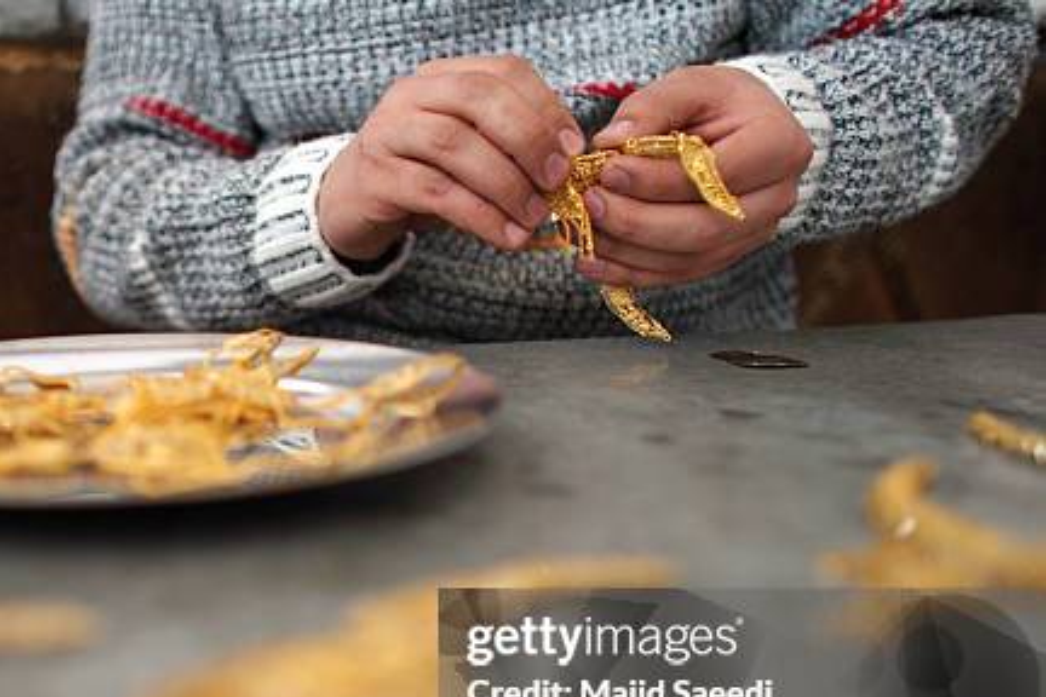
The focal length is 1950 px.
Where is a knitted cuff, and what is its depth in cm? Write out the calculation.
Position in the image: (802, 114)
Opposite edges: (778, 56), (802, 221)
Size in the image = √((802 - 778)² + (221 - 56)²) = 167 px
True size ≈ 8.8 cm
Depth = focal length × true size / size in the image = 1950 × 8.8 / 167 = 102.8 cm
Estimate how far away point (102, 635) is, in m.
0.663
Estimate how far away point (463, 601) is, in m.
0.685
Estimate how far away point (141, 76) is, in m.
1.250
